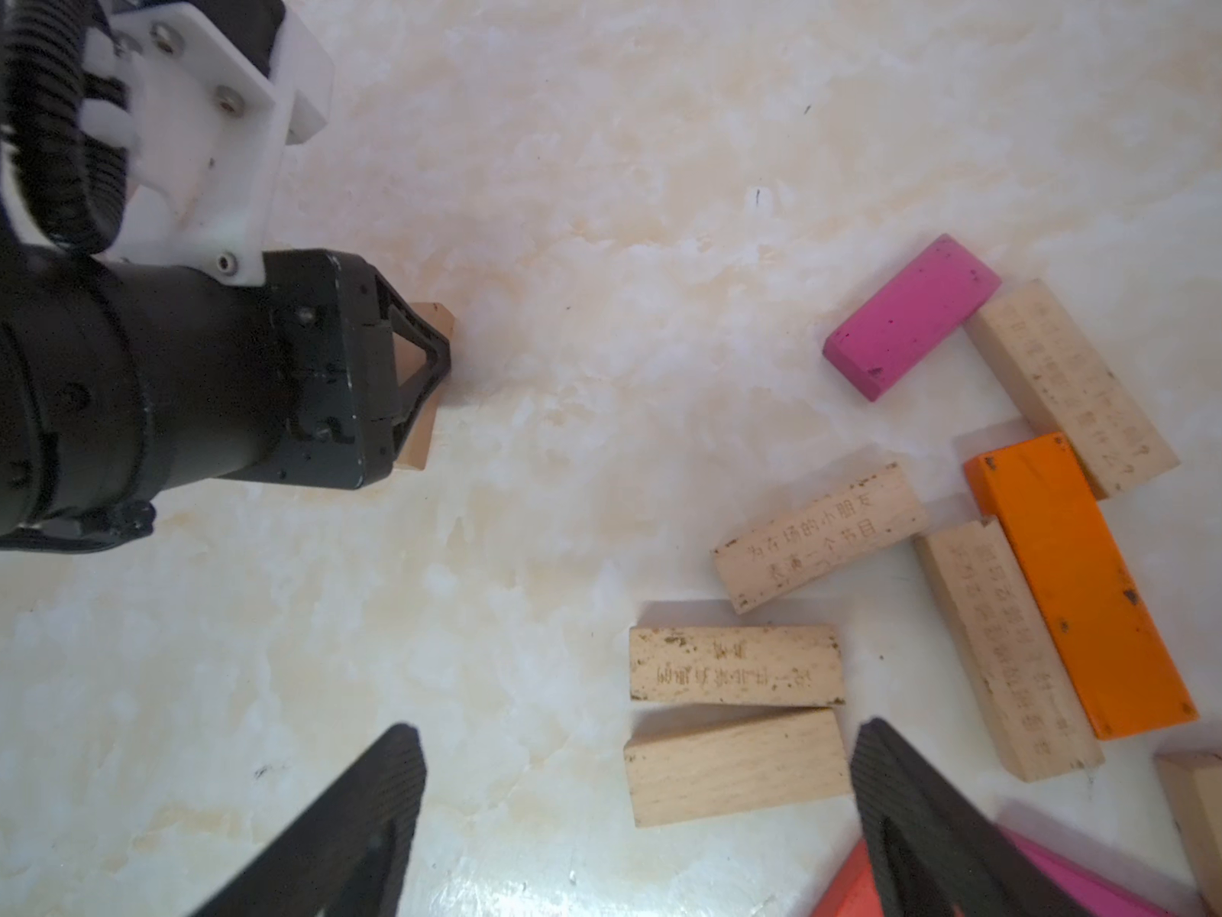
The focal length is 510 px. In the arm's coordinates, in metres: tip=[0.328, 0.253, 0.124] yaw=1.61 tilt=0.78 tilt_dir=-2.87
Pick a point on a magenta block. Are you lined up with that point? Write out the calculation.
Magenta block: at (913, 313)
Spot straight below the gripper: (692, 692)
Error right in the image ≈ 0.090 m
Error up in the image ≈ 0.130 m
Image right, in the arm's axes = (cos(yaw), sin(yaw)) = (cos(1.61), sin(1.61)) = (-0.039, 0.999)
Image up, in the arm's axes = (-sin(yaw), cos(yaw)) = (-0.999, -0.039)
Move = error right × image right + error up × image up = 0.090 × (-0.039, 0.999) + 0.130 × (-0.999, -0.039) = (-0.133, 0.085) m
Goal = tip + move = (0.328, 0.253) + (-0.133, 0.085) = (0.195, 0.338) m
Length of the move = √((-0.133)² + 0.085²) = 0.158 m
Lined up (within 0.02 m)? 0.158 ≥ 0.02, so no
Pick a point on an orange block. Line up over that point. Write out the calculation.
Orange block: at (1075, 588)
Spot straight below the gripper: (692, 692)
Error right in the image ≈ 0.126 m
Error up in the image ≈ 0.033 m
Image right, in the arm's axes = (cos(yaw), sin(yaw)) = (cos(1.61), sin(1.61)) = (-0.039, 0.999)
Image up, in the arm's axes = (-sin(yaw), cos(yaw)) = (-0.999, -0.039)
Move = error right × image right + error up × image up = 0.126 × (-0.039, 0.999) + 0.033 × (-0.999, -0.039) = (-0.038, 0.125) m
Goal = tip + move = (0.328, 0.253) + (-0.038, 0.125) = (0.290, 0.378) m
Length of the move = √((-0.038)² + 0.125²) = 0.131 m
Already lined up (within 0.02 m)? 0.131 ≥ 0.02, so no
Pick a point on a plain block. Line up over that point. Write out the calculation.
Plain block: at (735, 767)
Spot straight below the gripper: (692, 692)
Error right in the image ≈ 0.014 m
Error up in the image ≈ -0.022 m
Image right, in the arm's axes = (cos(yaw), sin(yaw)) = (cos(1.61), sin(1.61)) = (-0.039, 0.999)
Image up, in the arm's axes = (-sin(yaw), cos(yaw)) = (-0.999, -0.039)
Move = error right × image right + error up × image up = 0.014 × (-0.039, 0.999) + (-0.022) × (-0.999, -0.039) = (0.021, 0.015) m
Goal = tip + move = (0.328, 0.253) + (0.021, 0.015) = (0.349, 0.268) m
Length of the move = √(0.021² + 0.015²) = 0.026 m
Already lined up (within 0.02 m)? 0.026 ≥ 0.02, so no
